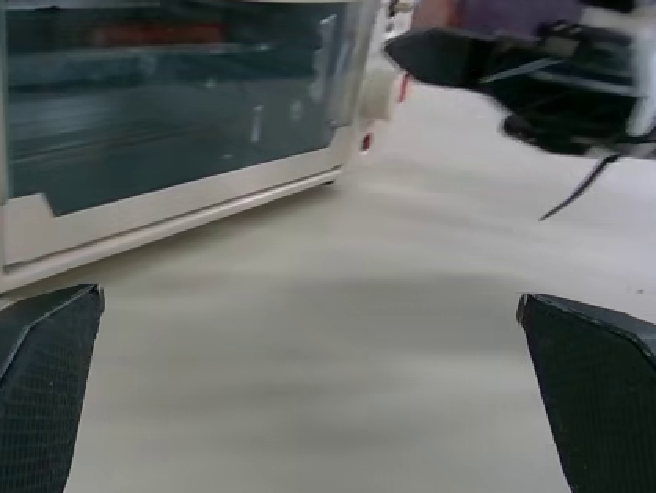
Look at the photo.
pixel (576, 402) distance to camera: 8.8 centimetres.
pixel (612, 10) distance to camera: 30.1 centimetres.
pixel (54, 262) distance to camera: 27.7 centimetres.
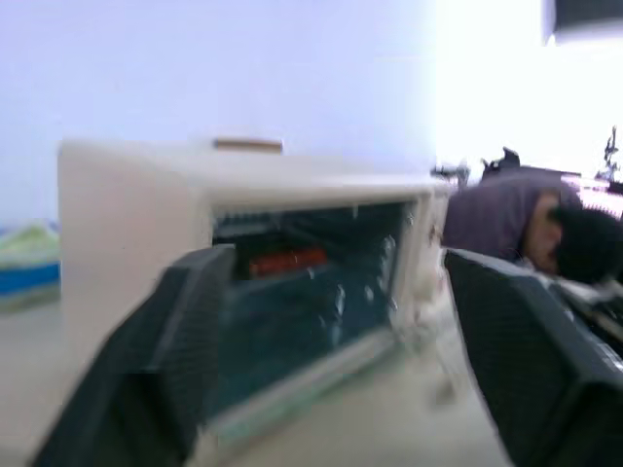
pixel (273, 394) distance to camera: 30.2 centimetres.
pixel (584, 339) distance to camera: 6.4 centimetres.
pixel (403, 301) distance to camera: 42.5 centimetres.
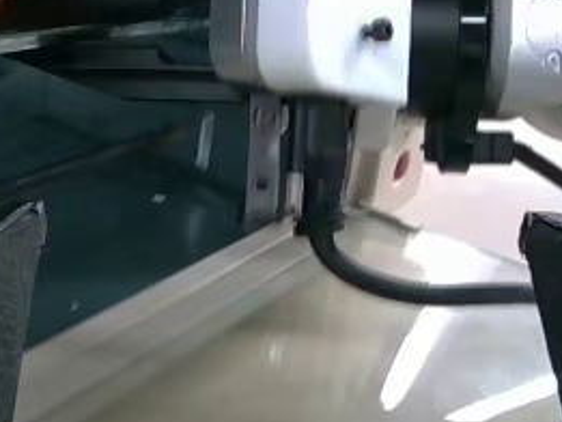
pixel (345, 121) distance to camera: 23.5 centimetres.
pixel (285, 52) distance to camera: 19.0 centimetres.
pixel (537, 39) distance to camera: 22.3 centimetres.
